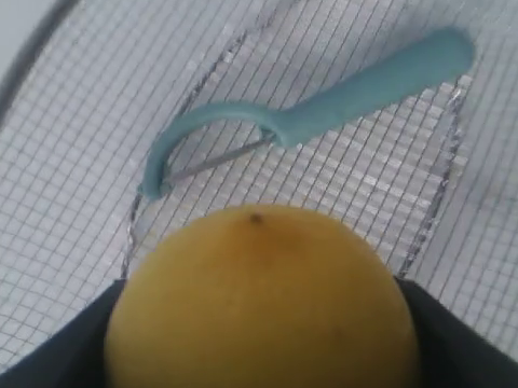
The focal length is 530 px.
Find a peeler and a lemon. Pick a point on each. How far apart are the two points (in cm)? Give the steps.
Peeler: at (335, 108), depth ≈ 23.4 cm
Lemon: at (261, 331), depth ≈ 8.0 cm
Gap across the image ≈ 6.3 cm
Depth gap = 23.4 - 8.0 = 15.4 cm
Total distance = √(gap across the image² + depth gap²) = √(6.3² + 15.4²) = 16.6 cm
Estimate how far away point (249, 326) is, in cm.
8.0
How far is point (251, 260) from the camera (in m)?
0.088
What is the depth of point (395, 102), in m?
0.239
